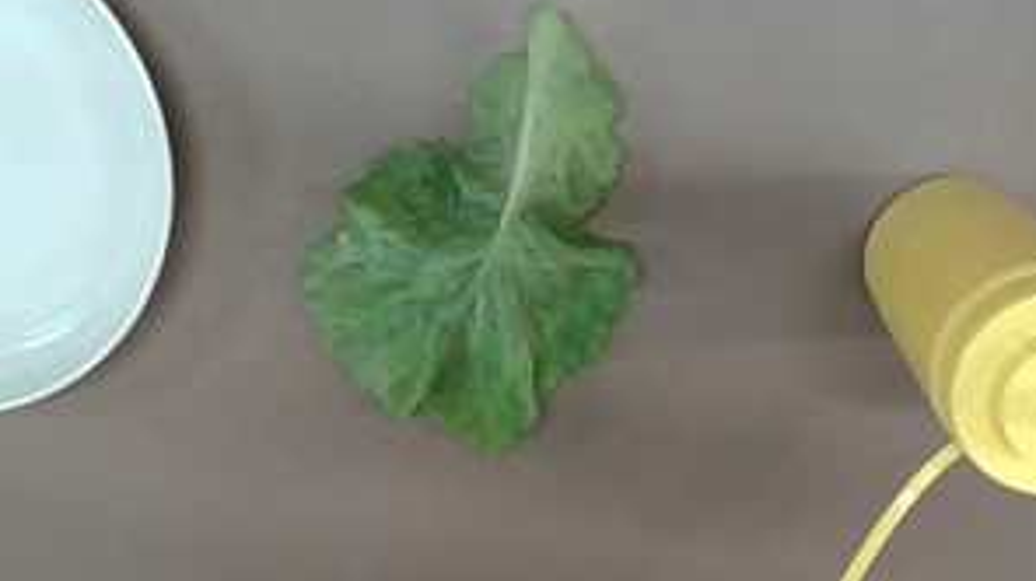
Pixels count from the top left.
If the image were flipped left-to-right, on which side of the lettuce leaf would the yellow squeeze bottle at 1016,334 be, left or right?

left

In a swap of the yellow squeeze bottle at 1016,334 and the lettuce leaf, is the yellow squeeze bottle at 1016,334's trip across the image toward the right or left?

left

